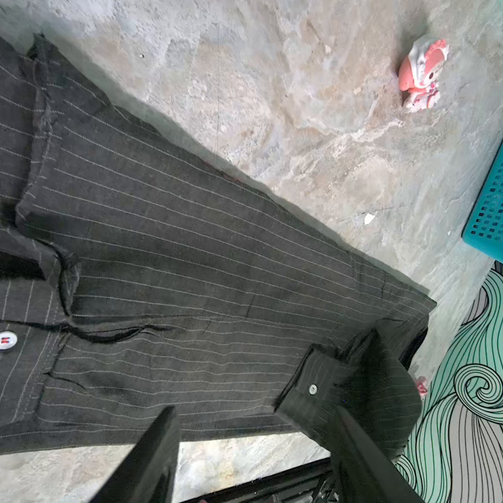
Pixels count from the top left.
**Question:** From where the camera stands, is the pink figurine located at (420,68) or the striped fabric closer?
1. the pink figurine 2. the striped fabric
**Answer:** 2

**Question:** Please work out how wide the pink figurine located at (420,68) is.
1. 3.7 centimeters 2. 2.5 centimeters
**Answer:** 1

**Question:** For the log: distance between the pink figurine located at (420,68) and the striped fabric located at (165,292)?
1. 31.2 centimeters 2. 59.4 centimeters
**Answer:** 1

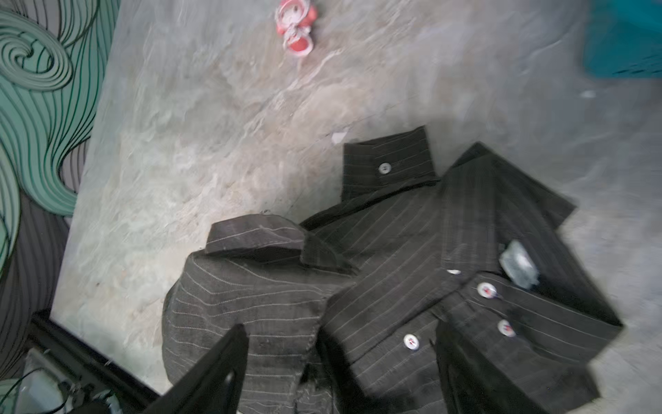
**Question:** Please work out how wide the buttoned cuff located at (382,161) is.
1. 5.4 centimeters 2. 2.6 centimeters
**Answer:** 1

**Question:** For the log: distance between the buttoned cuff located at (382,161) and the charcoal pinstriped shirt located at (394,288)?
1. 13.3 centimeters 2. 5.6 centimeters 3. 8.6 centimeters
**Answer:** 1

